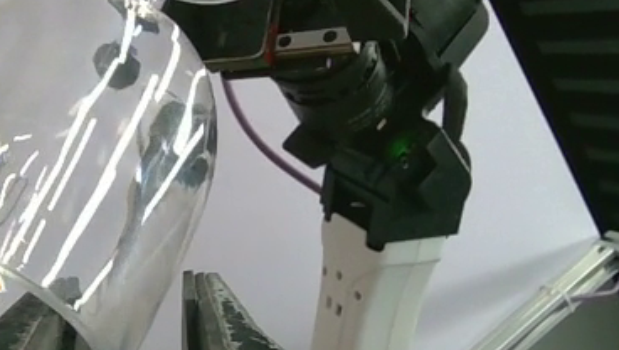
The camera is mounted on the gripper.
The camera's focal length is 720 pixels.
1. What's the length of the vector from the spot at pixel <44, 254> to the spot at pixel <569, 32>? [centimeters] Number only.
272.1
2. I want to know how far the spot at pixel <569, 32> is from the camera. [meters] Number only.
2.630
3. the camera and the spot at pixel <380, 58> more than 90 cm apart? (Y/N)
N.
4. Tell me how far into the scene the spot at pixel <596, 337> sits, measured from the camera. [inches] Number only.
130.0
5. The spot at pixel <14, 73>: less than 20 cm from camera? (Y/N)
Y.
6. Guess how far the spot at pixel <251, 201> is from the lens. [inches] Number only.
30.5
